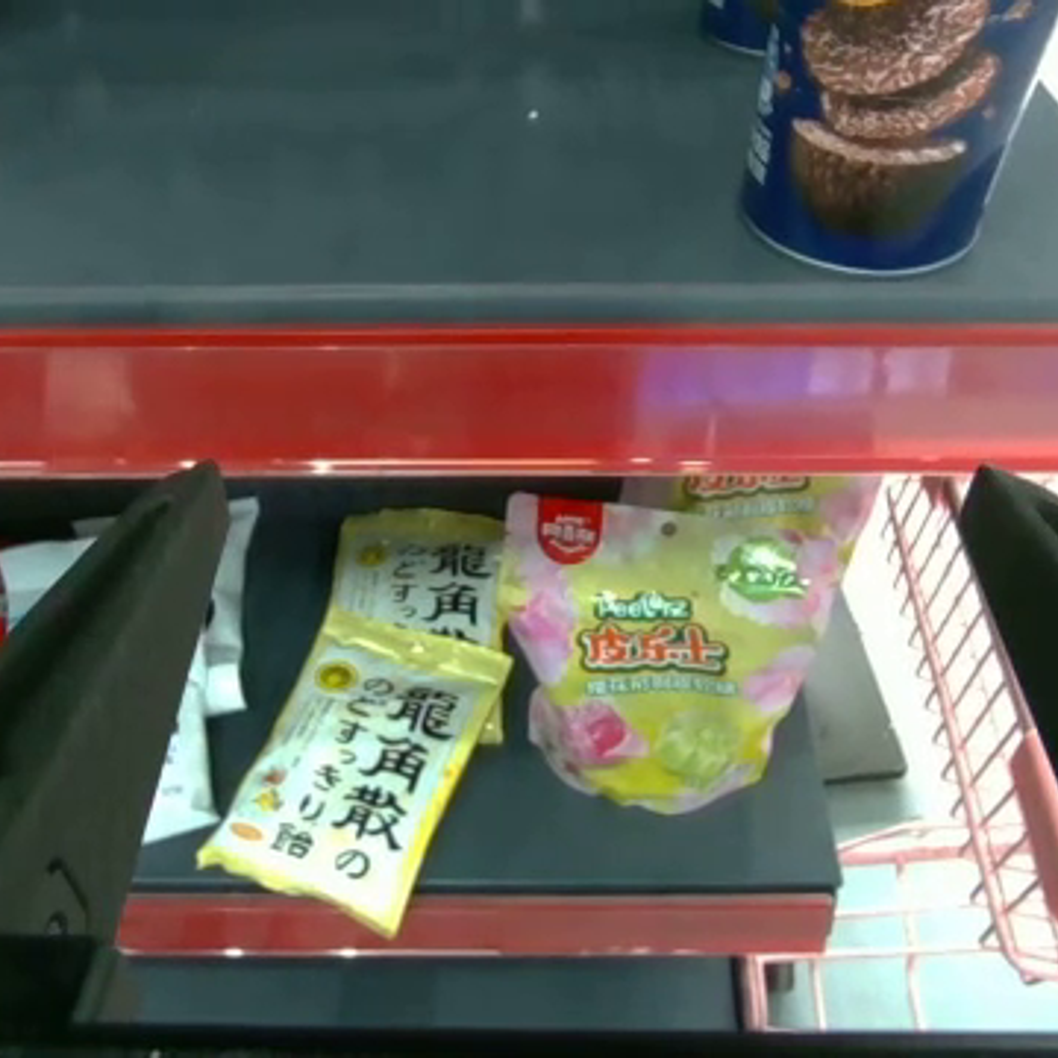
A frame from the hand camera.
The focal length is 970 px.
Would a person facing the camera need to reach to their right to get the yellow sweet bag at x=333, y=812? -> yes
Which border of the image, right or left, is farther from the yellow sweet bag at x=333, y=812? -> right
